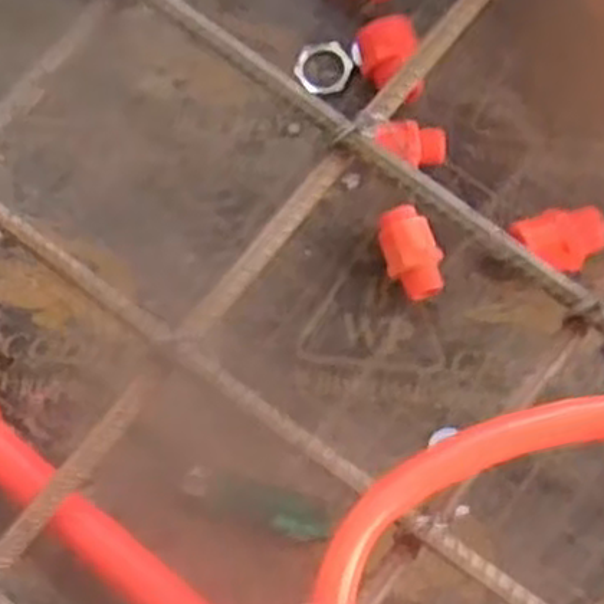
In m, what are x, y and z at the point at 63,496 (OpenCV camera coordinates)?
(-0.118, 0.097, 0.520)

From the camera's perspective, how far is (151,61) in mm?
629

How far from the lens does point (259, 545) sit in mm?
557

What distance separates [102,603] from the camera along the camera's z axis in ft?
1.847

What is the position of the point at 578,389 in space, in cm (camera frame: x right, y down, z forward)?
(15.2, 4.8, 57.2)

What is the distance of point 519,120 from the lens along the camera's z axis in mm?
627

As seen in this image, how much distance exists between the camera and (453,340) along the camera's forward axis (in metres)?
0.584

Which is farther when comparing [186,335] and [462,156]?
[462,156]

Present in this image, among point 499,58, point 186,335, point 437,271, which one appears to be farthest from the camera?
point 499,58

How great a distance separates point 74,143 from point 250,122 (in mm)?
104

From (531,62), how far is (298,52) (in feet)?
0.454

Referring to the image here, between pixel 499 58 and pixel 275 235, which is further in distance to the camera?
pixel 499 58

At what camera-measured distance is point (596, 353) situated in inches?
22.68

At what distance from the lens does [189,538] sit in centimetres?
56.6

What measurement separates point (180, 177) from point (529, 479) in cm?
26.2

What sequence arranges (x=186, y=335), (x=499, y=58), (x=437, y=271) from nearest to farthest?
(x=186, y=335)
(x=437, y=271)
(x=499, y=58)

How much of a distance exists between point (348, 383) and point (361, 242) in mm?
80

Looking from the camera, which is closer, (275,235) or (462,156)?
(275,235)

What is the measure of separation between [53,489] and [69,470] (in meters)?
0.012

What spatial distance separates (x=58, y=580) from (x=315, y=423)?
163 mm

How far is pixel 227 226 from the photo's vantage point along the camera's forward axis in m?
0.608

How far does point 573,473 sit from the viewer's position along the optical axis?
0.564 metres

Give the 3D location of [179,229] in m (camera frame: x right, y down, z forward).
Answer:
(-0.070, -0.041, 0.610)
